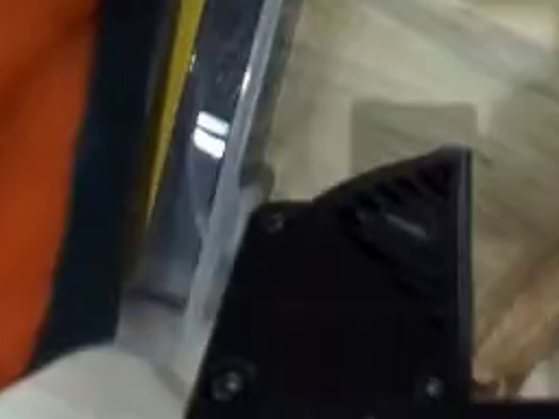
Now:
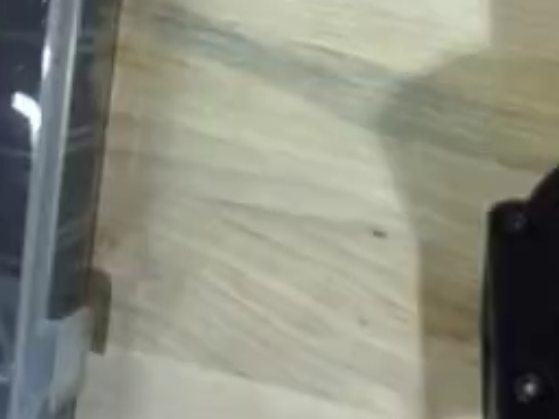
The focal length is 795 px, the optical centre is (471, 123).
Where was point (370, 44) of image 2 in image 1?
[497, 10]
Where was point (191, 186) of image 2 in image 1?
[345, 106]
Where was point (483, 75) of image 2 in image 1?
out of view
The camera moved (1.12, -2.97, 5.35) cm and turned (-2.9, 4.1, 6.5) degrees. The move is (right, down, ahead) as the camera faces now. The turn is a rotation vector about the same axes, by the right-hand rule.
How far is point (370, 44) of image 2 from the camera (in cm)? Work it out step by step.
Match in image 1: (497, 10)
Lens distortion: small
Without the rotation = (497, 10) rotated by (2.9, -4.1, -6.5) degrees = (425, -30)
Shift in y = -30 − 44 = -74 px
Pixels from centre = -30 − 123 = -153 px
Depth = (focal length × move down − pixels from centre × move ahead) / shift = (795 × (-2.97) − (-153) × 5.35) / (-74) = (-2361.15 − (-818.55)) / (-74) = -1542.6 / (-74) = 20.8 cm
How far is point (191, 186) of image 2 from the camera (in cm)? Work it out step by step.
Match in image 1: (345, 106)
Lens distortion: small
Without the rotation = (345, 106) rotated by (2.9, -4.1, -6.5) degrees = (282, 83)
Shift in y = 83 − 186 = -103 px
Pixels from centre = 83 − 123 = -40 px
Depth = (focal length × move down − pixels from centre × move ahead) / shift = (795 × (-2.97) − (-40) × 5.35) / (-103) = (-2361.15 − (-214)) / (-103) = -2147.15 / (-103) = 20.8 cm
